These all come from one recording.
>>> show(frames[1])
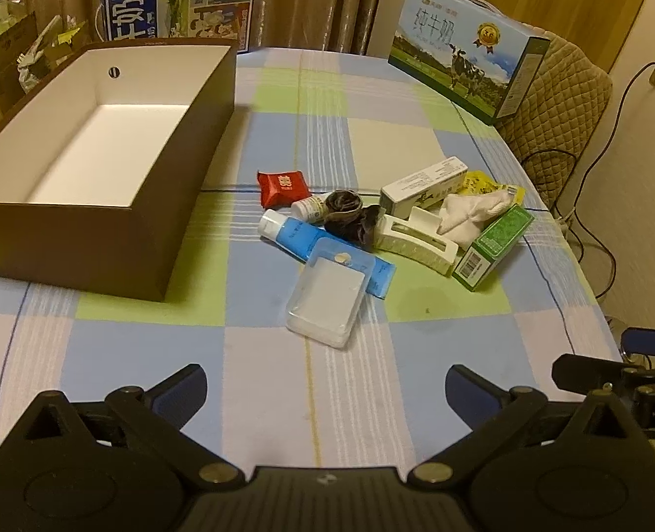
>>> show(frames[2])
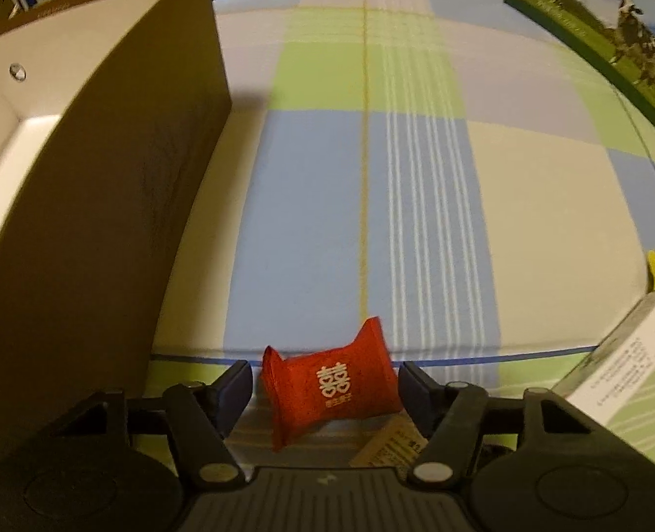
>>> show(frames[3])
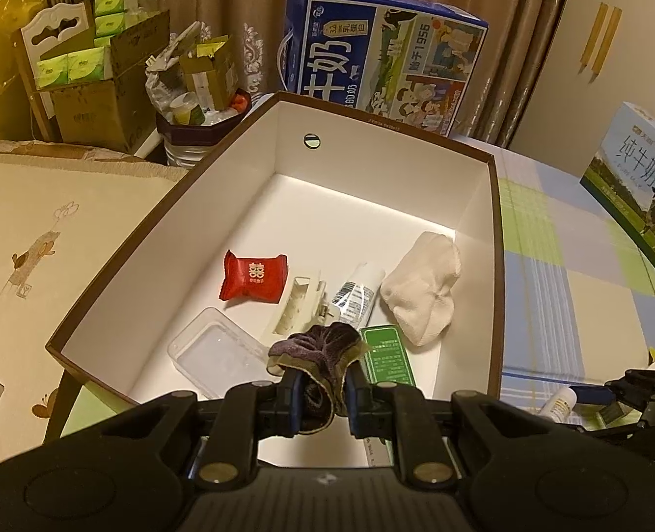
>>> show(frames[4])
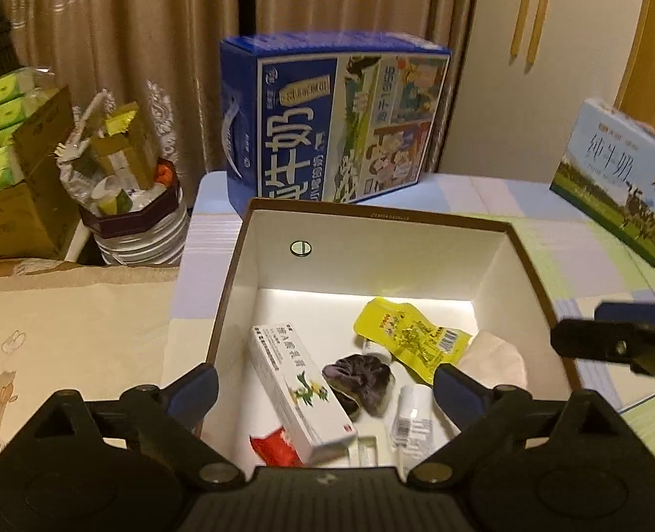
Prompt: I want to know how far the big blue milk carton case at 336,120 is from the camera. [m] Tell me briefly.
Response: About 0.389 m from the camera.

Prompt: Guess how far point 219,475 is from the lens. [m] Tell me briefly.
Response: 0.058 m from the camera.

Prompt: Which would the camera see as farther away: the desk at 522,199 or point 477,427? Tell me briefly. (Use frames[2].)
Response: The desk at 522,199 is the farther one.

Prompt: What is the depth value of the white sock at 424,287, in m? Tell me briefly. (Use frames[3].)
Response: 0.302 m from the camera.

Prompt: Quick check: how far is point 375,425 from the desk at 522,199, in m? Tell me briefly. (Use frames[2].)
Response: Close to 0.171 m.

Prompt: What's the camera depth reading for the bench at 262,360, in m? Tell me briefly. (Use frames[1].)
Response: It's 0.289 m away.

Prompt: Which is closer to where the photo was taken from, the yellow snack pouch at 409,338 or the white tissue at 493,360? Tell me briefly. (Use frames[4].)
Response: The white tissue, I think.

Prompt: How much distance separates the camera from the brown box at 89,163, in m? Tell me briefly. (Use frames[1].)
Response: Maybe 0.395 m.

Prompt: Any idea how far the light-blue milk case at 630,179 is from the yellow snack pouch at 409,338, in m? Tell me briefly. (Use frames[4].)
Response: I'd say 0.530 m.

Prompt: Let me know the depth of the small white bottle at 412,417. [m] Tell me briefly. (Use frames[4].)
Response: Its depth is about 0.273 m.

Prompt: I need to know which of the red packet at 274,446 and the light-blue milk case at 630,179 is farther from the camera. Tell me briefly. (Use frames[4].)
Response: The light-blue milk case sits farther back.

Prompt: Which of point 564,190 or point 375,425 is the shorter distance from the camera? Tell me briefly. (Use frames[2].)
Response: Going with point 375,425.

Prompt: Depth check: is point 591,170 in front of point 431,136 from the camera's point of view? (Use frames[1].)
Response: No.

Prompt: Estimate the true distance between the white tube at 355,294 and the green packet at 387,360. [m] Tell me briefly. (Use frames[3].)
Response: That's roughly 0.090 m.

